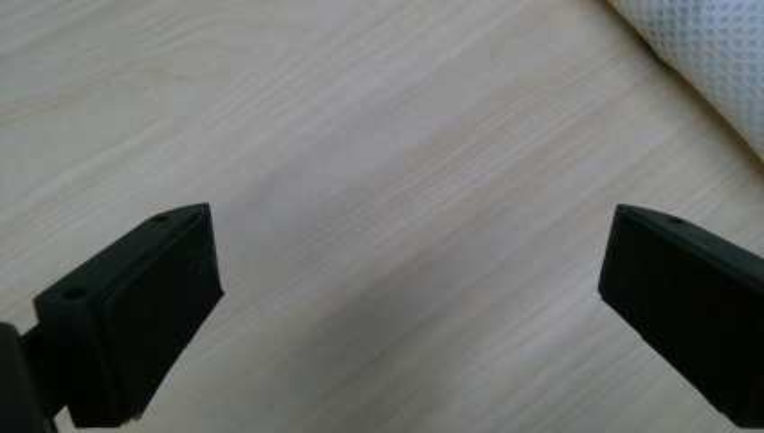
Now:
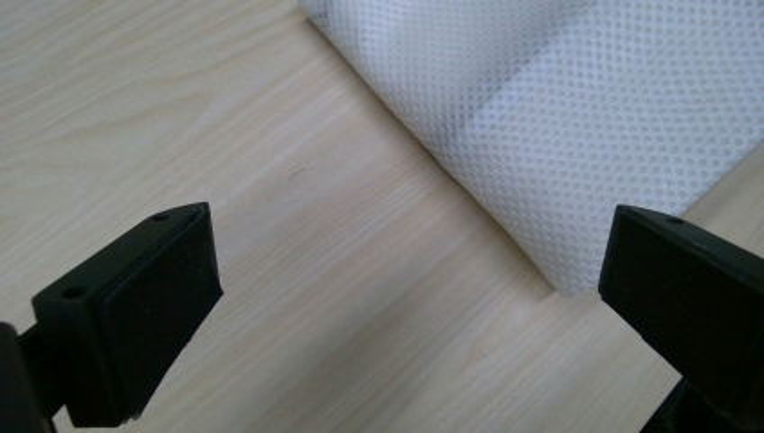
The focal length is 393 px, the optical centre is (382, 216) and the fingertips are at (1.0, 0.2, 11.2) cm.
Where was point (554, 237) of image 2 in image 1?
out of view
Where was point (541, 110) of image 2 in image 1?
out of view
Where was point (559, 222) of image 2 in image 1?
out of view
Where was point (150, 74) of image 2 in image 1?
out of view
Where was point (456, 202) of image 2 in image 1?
[669, 92]
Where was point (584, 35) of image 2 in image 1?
out of view
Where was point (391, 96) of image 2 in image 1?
out of view
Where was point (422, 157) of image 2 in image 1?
[633, 42]
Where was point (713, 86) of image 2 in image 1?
out of view
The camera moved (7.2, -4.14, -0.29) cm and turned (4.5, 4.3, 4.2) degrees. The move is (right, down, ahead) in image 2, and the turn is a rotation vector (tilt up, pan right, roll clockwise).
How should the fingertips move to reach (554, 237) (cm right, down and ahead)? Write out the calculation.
Same point in image 1: out of view, so can't triangulate
Depth: about 16.7 cm
Right of the camera = (x - centre x) * depth / focal length = (554 - 382) * 16.7 / 393 = 7.3 cm
Down from the camera = (y - centre y) * depth / focal length = (237 - 216) * 16.7 / 393 = 0.9 cm
Offset = (right, down, depth) - fingertips = (7.3, 0.9, 16.7) - (1.0, 0.2, 11.2) = (6.3, 0.7, 5.5) cm
Between the fingers? no
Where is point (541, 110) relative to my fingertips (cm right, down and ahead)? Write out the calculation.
Same point in image 1: out of view, so can't triangulate
Depth: about 17.2 cm
Right of the camera = (x - centre x) * depth / focal length = (541 - 382) * 17.2 / 393 = 7.0 cm
Down from the camera = (y - centre y) * depth / focal length = (110 - 216) * 17.2 / 393 = -4.6 cm
Offset = (right, down, depth) - fingertips = (7.0, -4.6, 17.2) - (1.0, 0.2, 11.2) = (6.0, -4.8, 6.0) cm
Between the fingers? no
